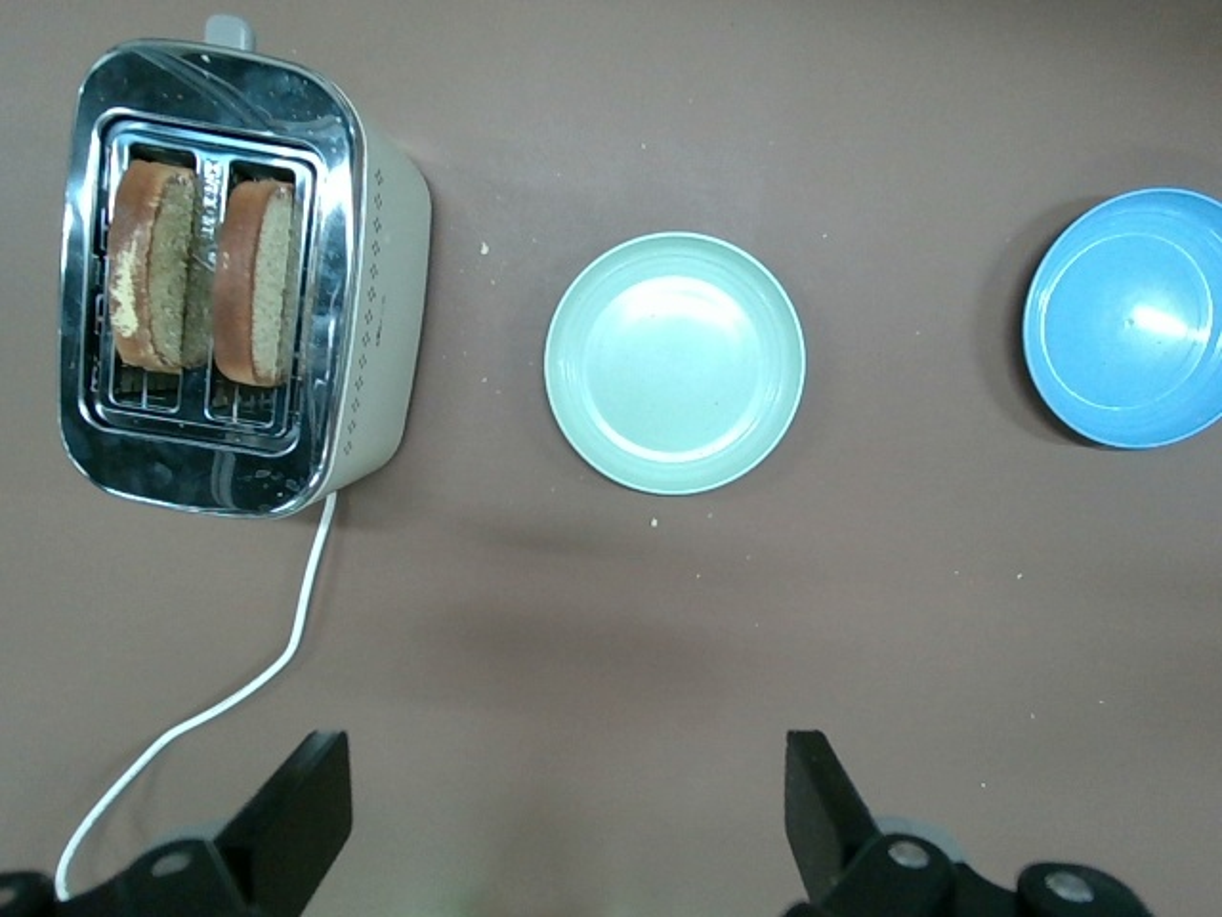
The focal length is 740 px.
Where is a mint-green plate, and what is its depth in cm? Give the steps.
Position in the image: (674, 362)
Endpoints: (545, 364), (806, 364)
Size in pixels = 806 - 545 = 261 px
Actual size: about 20.1 cm
Depth = focal length * actual size / size in pixels = 740 * 20.1 / 261 = 57.0 cm
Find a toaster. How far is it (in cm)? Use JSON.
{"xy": [382, 306], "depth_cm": 45.9}
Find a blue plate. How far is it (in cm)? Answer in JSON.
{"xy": [1131, 316], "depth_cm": 58.1}
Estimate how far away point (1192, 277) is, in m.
0.577
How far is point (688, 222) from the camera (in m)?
0.573
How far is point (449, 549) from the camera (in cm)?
60.8
